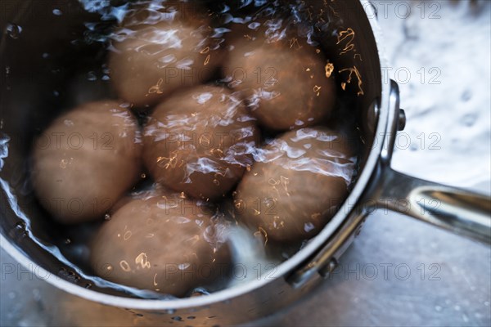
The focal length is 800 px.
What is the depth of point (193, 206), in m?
0.336
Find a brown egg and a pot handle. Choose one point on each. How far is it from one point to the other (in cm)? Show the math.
Brown egg: pixel (161, 245), depth ≈ 32.0 cm
Pot handle: pixel (429, 193), depth ≈ 28.2 cm
Offset across the image ≈ 10.1 cm
Depth offset = 32.0 − 28.2 = 3.8 cm
Distance = √(offset across the image² + depth offset²) = √(10.1² + 3.8²) = 10.8 cm
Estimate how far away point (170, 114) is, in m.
0.344
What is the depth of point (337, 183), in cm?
32.3
